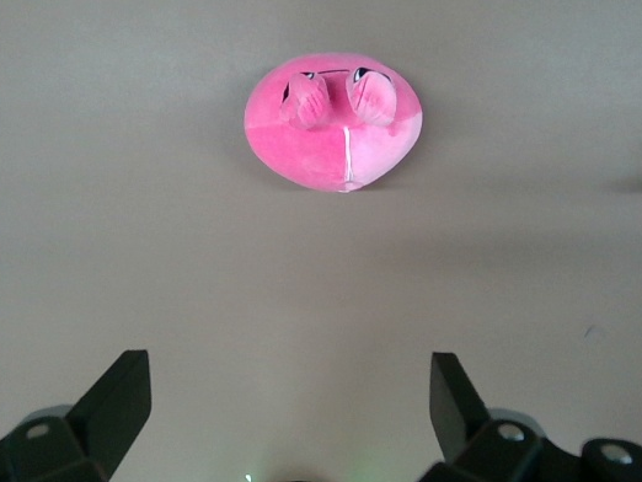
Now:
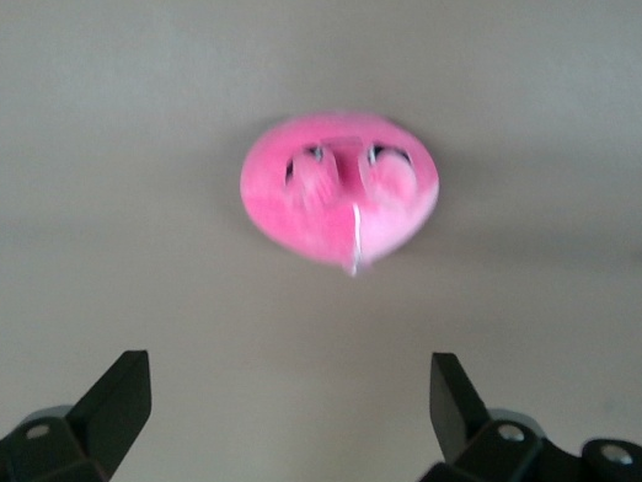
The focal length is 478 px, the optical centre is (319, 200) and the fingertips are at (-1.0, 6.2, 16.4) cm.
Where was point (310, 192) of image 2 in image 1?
[303, 105]
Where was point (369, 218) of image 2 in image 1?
[357, 134]
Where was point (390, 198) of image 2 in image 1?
[374, 112]
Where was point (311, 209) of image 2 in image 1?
[305, 123]
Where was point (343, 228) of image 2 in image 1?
[335, 146]
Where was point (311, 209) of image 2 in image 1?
[306, 122]
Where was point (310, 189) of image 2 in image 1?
[303, 103]
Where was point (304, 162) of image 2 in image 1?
[298, 81]
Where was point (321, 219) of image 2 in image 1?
[315, 141]
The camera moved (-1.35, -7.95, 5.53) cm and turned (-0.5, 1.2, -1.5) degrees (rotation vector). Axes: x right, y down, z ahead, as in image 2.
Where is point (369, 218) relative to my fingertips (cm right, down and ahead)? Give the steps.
Match in image 1: (357, 134)
Lens distortion: small
Without the rotation = (357, 134) rotated by (0.5, -1.2, 1.5) degrees = (349, 131)
Disparity in y = 131 - 218 = -87 px
Pixels from centre = 131 - 200 = -69 px
Depth = (focal length · move down - pixels from centre · move ahead) / disparity = (478 · (-7.95) - (-69) · 5.53) / (-87) = (-3800.1 - (-381.57)) / (-87) = -3418.53 / (-87) = 39.3 cm
Right of the camera = (x - centre x) · depth / focal length = (369 - 319) · 39.3 / 478 = 4.1 cm
Down from the camera = (y - centre y) · depth / focal length = (218 - 200) · 39.3 / 478 = 1.5 cm
Offset = (right, down, depth) - fingertips = (4.1, 1.5, 39.3) - (-1.0, 6.2, 16.4) = (5.1, -4.7, 22.9) cm
Would closing now pinch that exact spot? no
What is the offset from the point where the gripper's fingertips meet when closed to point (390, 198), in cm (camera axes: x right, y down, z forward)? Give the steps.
Match in image 1: (374, 112)
Lens distortion: small
Without the rotation = (374, 112) rotated by (0.5, -1.2, 1.5) degrees = (366, 109)
Disparity in y = 109 - 198 = -89 px
Pixels from centre = 109 - 200 = -91 px
Depth = (focal length · move down - pixels from centre · move ahead) / disparity = (478 · (-7.95) - (-91) · 5.53) / (-89) = (-3800.1 - (-503.23)) / (-89) = -3296.87 / (-89) = 37.0 cm
Right of the camera = (x - centre x) · depth / focal length = (390 - 319) · 37.0 / 478 = 5.5 cm
Down from the camera = (y - centre y) · depth / focal length = (198 - 200) · 37.0 / 478 = -0.2 cm
Offset = (right, down, depth) - fingertips = (5.5, -0.2, 37.0) - (-1.0, 6.2, 16.4) = (6.5, -6.4, 20.6) cm
Would closing now pinch that exact spot? no
